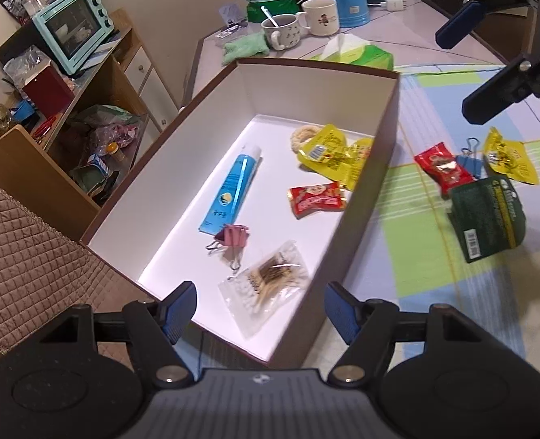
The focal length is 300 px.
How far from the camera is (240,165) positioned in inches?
16.01

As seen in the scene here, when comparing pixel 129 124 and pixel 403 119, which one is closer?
pixel 403 119

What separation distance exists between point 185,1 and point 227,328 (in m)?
1.368

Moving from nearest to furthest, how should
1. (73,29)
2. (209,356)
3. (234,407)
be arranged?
(234,407) → (209,356) → (73,29)

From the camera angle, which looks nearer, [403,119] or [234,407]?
[234,407]

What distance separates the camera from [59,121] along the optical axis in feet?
2.187

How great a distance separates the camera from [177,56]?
50.70 inches

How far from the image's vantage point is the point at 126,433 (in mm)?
39

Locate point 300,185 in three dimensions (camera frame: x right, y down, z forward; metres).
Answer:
(0.040, -0.044, 0.396)

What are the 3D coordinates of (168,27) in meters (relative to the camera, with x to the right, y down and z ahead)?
(-0.470, -0.903, 1.147)

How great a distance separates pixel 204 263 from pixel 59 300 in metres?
0.664

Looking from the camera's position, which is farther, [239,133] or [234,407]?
[239,133]

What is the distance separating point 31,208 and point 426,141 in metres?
1.052

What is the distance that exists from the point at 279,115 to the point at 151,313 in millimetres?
435

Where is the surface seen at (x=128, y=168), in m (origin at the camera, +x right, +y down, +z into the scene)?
(-0.523, -0.185, 1.012)

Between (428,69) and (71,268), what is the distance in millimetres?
1081

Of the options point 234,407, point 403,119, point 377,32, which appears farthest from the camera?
point 377,32

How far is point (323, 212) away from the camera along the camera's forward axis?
365mm

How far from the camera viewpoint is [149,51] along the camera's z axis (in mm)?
1232

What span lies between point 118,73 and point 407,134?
43.89 inches

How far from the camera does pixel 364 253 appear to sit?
326 mm

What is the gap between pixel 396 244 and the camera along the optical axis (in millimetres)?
321

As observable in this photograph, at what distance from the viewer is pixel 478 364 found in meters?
0.054
